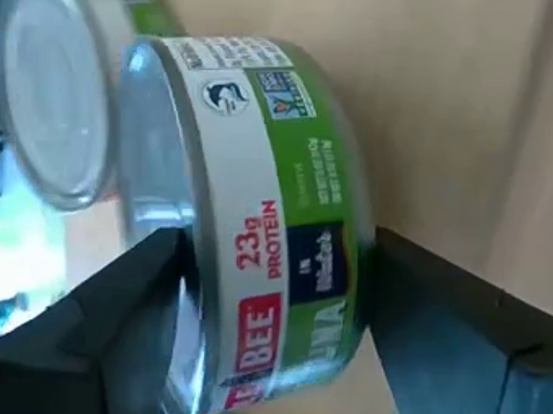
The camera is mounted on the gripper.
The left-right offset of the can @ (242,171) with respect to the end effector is 0.8 centimeters left.
